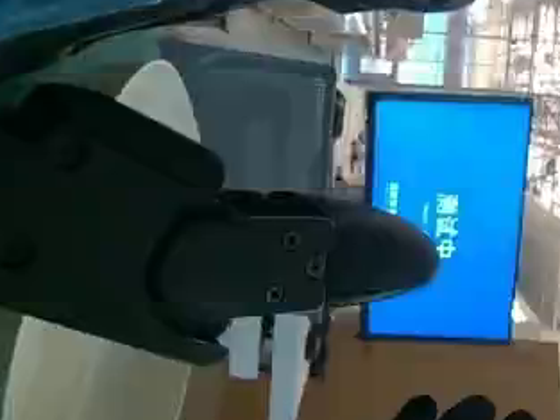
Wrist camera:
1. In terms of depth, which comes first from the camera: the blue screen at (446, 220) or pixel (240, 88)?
The nearer one is pixel (240, 88).
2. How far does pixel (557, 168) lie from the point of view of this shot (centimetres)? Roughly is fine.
Looks like 498 centimetres.
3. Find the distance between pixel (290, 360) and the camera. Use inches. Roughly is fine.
Estimated at 55 inches.
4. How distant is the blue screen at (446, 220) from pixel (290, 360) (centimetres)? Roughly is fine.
I'd say 42 centimetres.
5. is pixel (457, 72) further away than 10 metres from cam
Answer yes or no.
No
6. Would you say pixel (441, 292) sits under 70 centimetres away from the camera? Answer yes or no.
No
